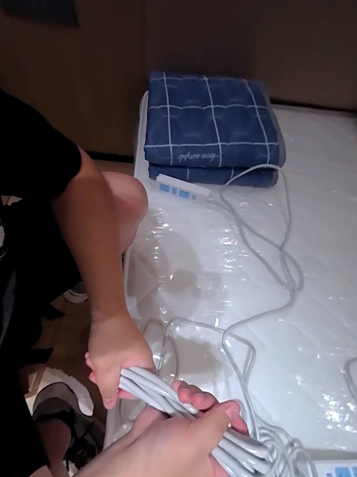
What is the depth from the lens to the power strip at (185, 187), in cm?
71.8
